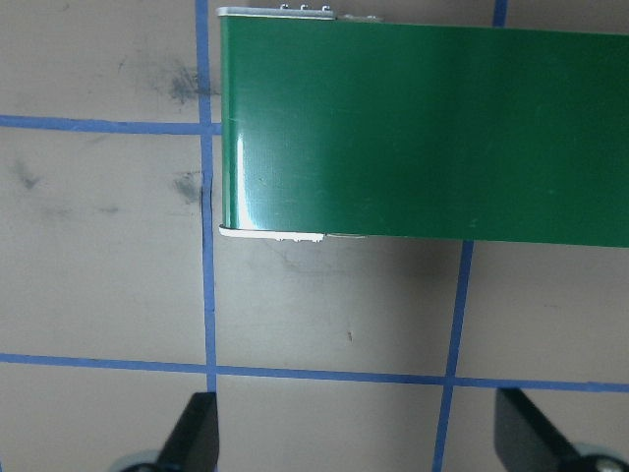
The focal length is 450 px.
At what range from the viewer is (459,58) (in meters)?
0.317

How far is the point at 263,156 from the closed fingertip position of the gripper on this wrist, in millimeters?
218

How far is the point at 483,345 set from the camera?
0.447 metres

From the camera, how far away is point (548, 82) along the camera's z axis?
0.320 meters

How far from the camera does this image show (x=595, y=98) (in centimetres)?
32.2

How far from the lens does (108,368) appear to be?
1.525 ft

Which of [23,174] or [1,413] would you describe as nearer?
[23,174]

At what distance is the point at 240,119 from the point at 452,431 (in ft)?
1.238

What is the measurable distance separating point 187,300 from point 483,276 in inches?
11.19

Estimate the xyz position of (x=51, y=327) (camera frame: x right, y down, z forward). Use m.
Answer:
(-0.267, 0.093, 0.454)

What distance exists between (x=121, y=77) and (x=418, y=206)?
0.273 metres

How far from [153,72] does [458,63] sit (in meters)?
0.249

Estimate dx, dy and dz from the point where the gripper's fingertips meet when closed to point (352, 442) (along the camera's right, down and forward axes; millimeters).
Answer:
(24, 160, 320)

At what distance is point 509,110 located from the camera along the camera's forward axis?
32.6cm

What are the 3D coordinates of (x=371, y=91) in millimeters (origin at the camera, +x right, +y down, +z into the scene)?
(38, -102, 324)

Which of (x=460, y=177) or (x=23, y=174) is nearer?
(x=460, y=177)

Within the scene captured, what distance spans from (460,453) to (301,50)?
1.403 feet

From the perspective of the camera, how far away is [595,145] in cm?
33.1

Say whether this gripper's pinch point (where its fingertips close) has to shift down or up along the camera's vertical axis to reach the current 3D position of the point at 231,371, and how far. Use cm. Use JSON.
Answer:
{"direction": "down", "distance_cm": 8.0}

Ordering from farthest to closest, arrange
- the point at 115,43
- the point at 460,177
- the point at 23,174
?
the point at 23,174
the point at 115,43
the point at 460,177

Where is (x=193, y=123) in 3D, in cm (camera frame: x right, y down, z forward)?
(-11.0, -9.8, 39.8)

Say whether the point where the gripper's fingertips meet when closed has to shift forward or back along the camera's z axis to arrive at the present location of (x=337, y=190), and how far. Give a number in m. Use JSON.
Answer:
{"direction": "forward", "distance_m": 0.181}

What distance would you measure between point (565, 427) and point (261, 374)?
1.046 ft

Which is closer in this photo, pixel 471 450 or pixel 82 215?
pixel 82 215

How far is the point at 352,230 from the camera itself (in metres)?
0.348

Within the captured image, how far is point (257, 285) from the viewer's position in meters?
0.437

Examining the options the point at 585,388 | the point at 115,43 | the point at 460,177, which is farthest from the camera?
the point at 585,388
